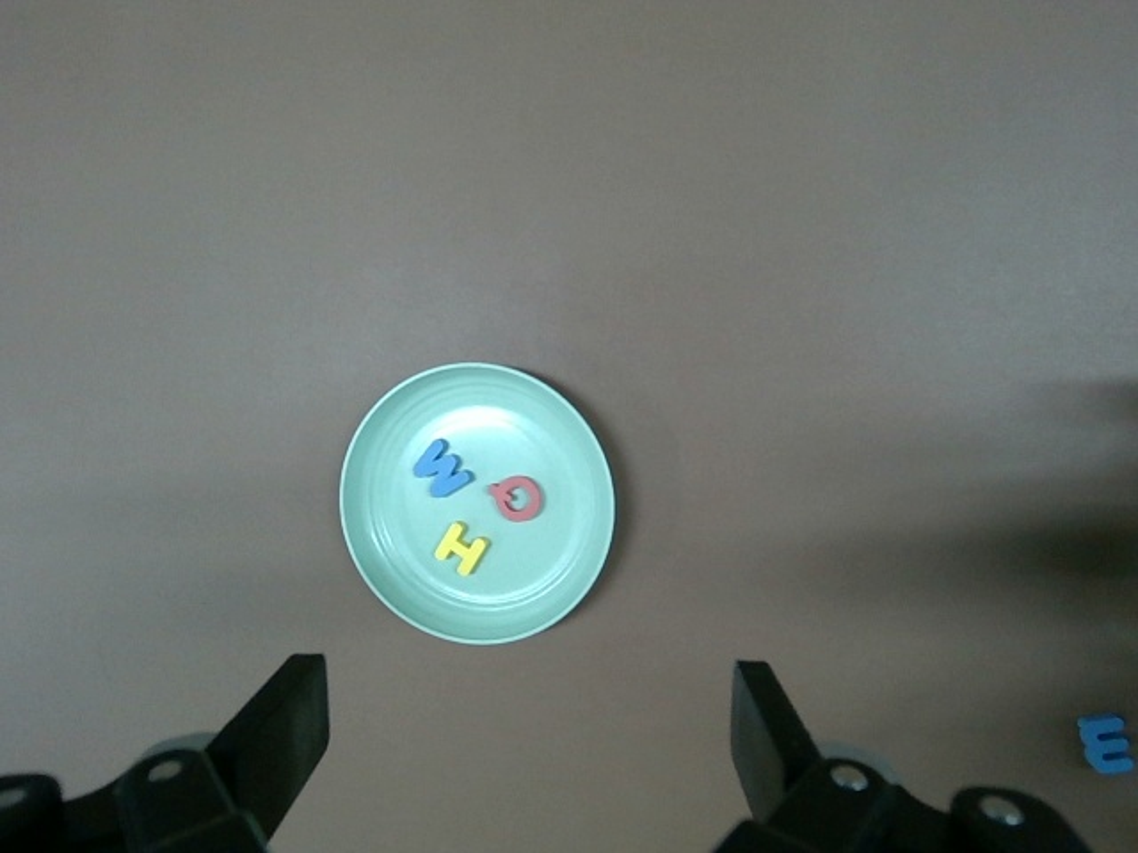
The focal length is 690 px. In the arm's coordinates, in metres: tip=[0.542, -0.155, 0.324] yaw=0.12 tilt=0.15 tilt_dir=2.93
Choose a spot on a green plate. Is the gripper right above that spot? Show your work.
Green plate: pixel (507, 427)
Spot straight below the gripper: (628, 501)
Gap right in the image ≈ -0.085 m
Gap up in the image ≈ 0.056 m
Image right, in the arm's axes = (cos(yaw), sin(yaw)) = (cos(0.12), sin(0.12)) = (0.993, 0.120)
Image up, in the arm's axes = (-sin(yaw), cos(yaw)) = (-0.120, 0.993)
Move = gap right * image right + gap up * image up = -0.085 * (0.993, 0.120) + 0.056 * (-0.120, 0.993) = (-0.091, 0.045) m
Target = tip + move = (0.542, -0.155) + (-0.091, 0.045) = (0.451, -0.110) m
Distance to move = sqrt((-0.091)^2 + 0.045^2) = 0.102 m
Lined up (within 0.02 m)? 0.102 >= 0.02, so no
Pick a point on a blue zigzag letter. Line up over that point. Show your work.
Blue zigzag letter: pixel (436, 462)
Spot straight below the gripper: (628, 501)
Gap right in the image ≈ -0.138 m
Gap up in the image ≈ 0.031 m
Image right, in the arm's axes = (cos(yaw), sin(yaw)) = (cos(0.12), sin(0.12)) = (0.993, 0.120)
Image up, in the arm's axes = (-sin(yaw), cos(yaw)) = (-0.120, 0.993)
Move = gap right * image right + gap up * image up = -0.138 * (0.993, 0.120) + 0.031 * (-0.120, 0.993) = (-0.141, 0.014) m
Target = tip + move = (0.542, -0.155) + (-0.141, 0.014) = (0.401, -0.141) m
Distance to move = sqrt((-0.141)^2 + 0.014^2) = 0.142 m
Lined up to begin with (within 0.02 m)? 0.142 >= 0.02, so no
